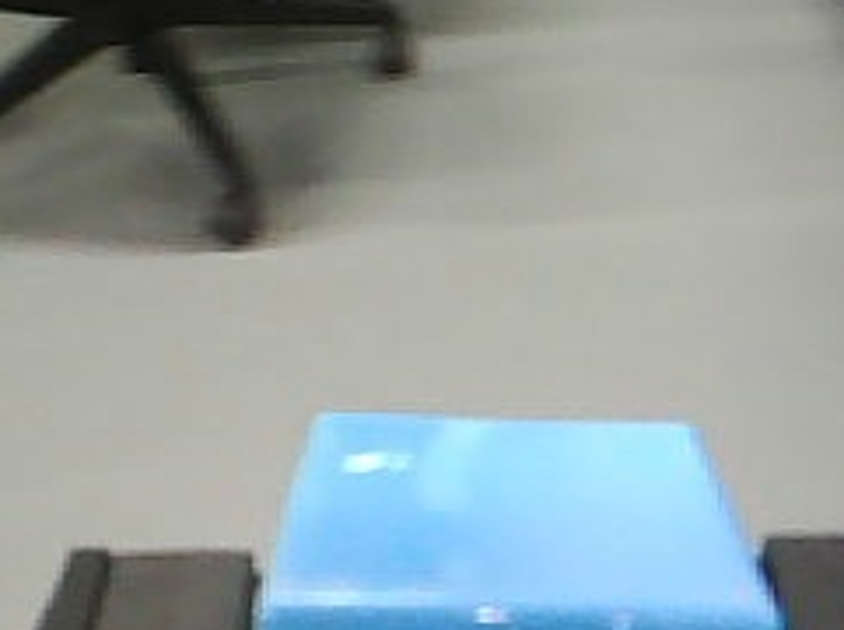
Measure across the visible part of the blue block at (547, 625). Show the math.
Real size ≈ 3.0 cm
Edge pixels: (260, 624), (779, 627)
Size in the image = √((779 − 260)² + (627 − 624)²) = 519 px
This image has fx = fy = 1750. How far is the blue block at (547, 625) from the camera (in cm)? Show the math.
Distance from the camera = focal length × real size / size in the image = 1750 × 3.0 / 519 = 10.1 cm
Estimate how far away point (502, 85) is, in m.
2.150
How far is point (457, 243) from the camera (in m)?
1.908
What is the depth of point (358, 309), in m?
1.821
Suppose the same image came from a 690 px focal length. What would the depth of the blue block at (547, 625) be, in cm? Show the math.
Distance from the camera = focal length × real size / size in the image = 690 × 3.0 / 519 = 4.0 cm
